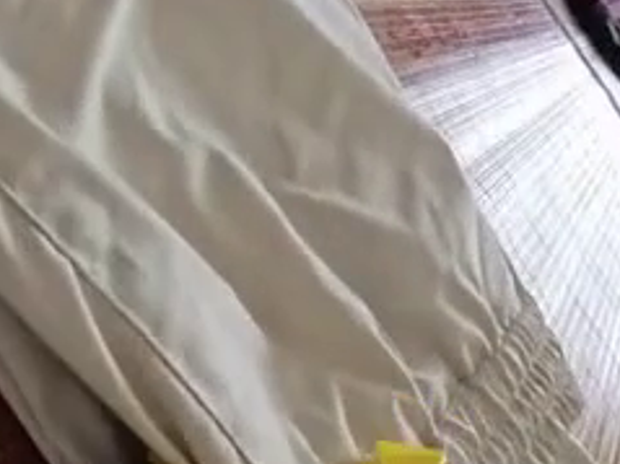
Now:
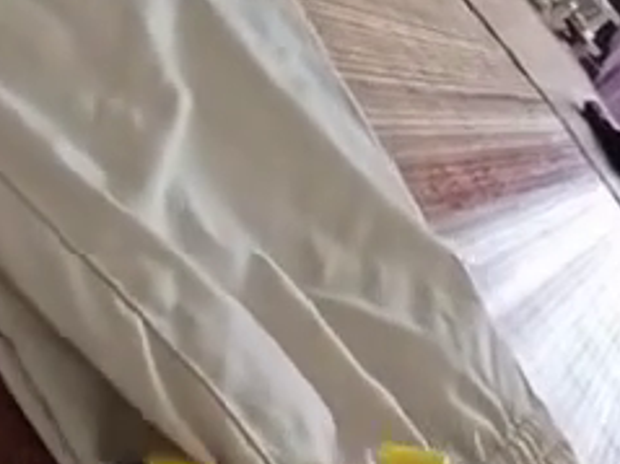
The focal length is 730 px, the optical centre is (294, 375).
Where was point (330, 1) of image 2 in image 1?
out of view
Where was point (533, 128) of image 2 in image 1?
out of view
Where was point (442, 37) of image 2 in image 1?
out of view
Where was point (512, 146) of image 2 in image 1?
out of view
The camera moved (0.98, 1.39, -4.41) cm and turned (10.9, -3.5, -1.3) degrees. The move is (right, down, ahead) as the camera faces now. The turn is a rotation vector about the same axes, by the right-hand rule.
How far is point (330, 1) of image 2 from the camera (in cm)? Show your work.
Match in image 1: out of view, so can't triangulate
Depth by eye: about 116.3 cm
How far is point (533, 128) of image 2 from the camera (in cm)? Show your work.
Match in image 1: out of view, so can't triangulate
Depth by eye: about 170.0 cm
